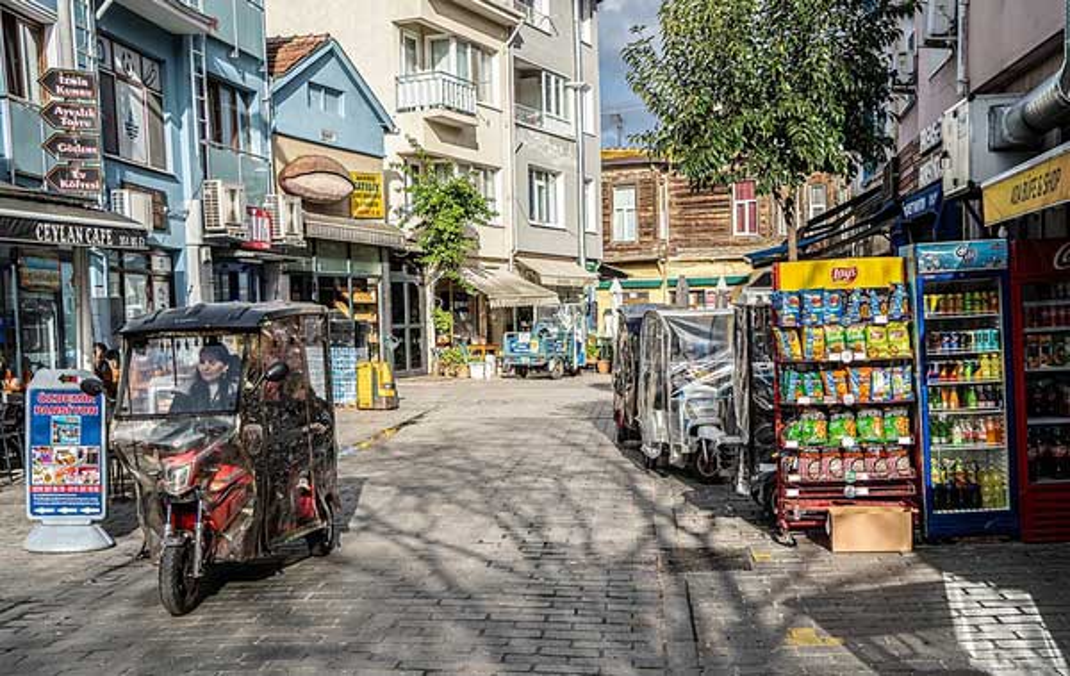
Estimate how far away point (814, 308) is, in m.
8.047
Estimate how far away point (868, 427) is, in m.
7.965
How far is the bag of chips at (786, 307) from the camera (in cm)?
804.7
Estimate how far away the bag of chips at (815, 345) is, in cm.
800.0
